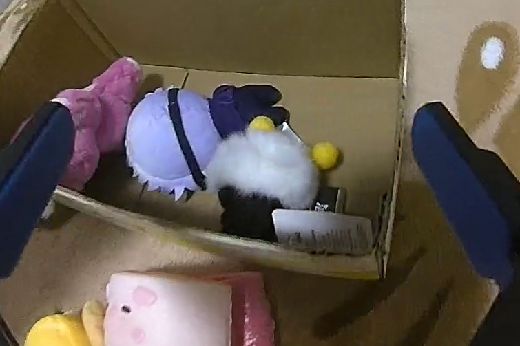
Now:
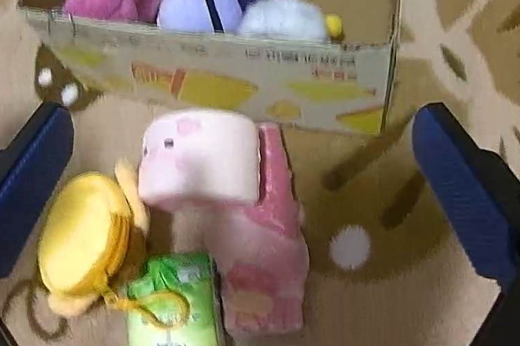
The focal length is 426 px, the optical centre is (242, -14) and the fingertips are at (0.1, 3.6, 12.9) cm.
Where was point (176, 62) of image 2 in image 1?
[139, 223]
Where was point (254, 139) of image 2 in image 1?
[223, 305]
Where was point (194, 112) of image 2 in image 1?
[152, 280]
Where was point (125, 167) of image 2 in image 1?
[91, 313]
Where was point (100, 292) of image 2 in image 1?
out of view
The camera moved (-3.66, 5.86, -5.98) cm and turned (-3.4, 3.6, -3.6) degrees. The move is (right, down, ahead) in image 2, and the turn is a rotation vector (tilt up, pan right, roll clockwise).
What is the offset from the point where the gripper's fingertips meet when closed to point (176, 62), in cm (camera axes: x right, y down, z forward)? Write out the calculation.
In image 1: (139, 223)
Lens distortion: too large to triangulate
Depth: about 24.9 cm
Right of the camera = (x - centre x) * depth / focal length = (176 - 242) * 24.9 / 426 = -3.9 cm
Down from the camera = (y - centre y) * depth / focal length = (62 - (-14)) * 24.9 / 426 = 4.4 cm
Offset = (right, down, depth) - fingertips = (-3.9, 4.4, 24.9) - (0.1, 3.6, 12.9) = (-4.0, 0.8, 12.0) cm
Between the fingers? no
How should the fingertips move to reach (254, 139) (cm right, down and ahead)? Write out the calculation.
In image 1: (223, 305)
Lens distortion: too large to triangulate
Depth: about 23.4 cm
Right of the camera: about 0.7 cm
Down from the camera: about 8.8 cm
Offset = (right, down, depth) - fingertips = (0.7, 8.8, 23.4) - (0.1, 3.6, 12.9) = (0.6, 5.2, 10.5) cm
Between the fingers? no
